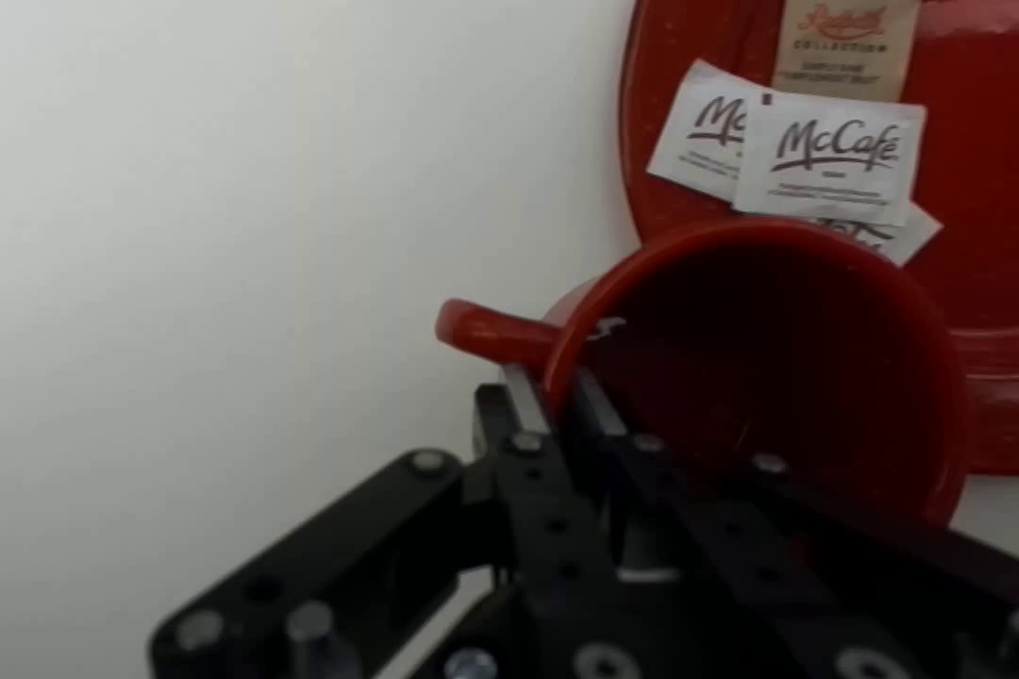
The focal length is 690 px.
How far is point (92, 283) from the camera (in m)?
0.306
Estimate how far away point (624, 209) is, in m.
0.265
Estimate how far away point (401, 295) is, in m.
0.284
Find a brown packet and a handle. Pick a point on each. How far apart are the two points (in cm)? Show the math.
Brown packet: at (845, 57), depth ≈ 23.9 cm
Handle: at (487, 324), depth ≈ 17.1 cm
Difference in the image plane ≈ 16.1 cm
Depth difference = 23.9 - 17.1 = 6.8 cm
Straight-line distance = sqrt(difference in the image plane^2 + depth difference^2) = sqrt(16.1^2 + 6.8^2) = 17.5 cm
